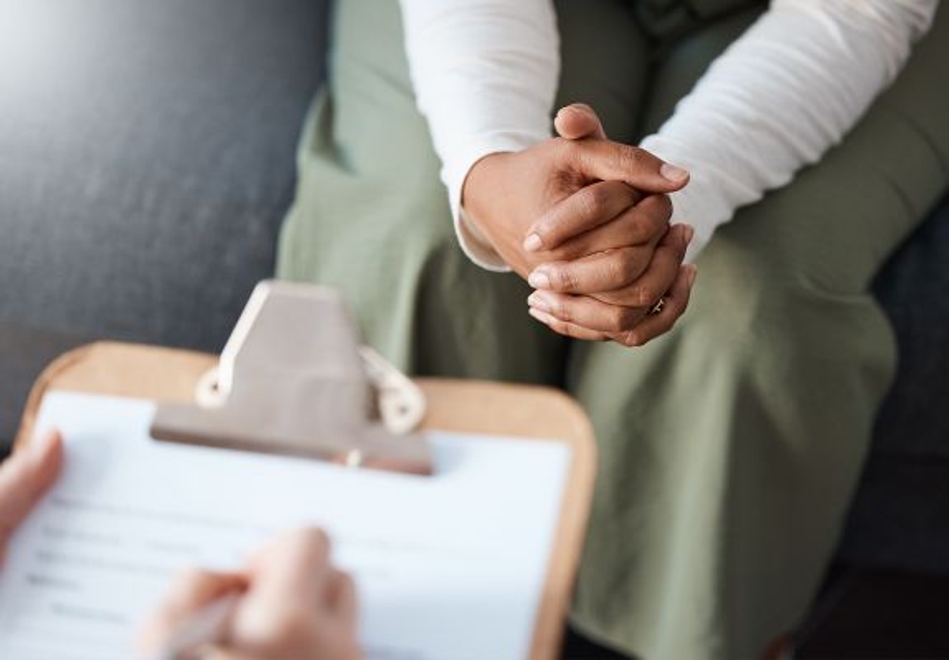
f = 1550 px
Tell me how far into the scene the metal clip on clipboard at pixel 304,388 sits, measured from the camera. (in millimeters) 649
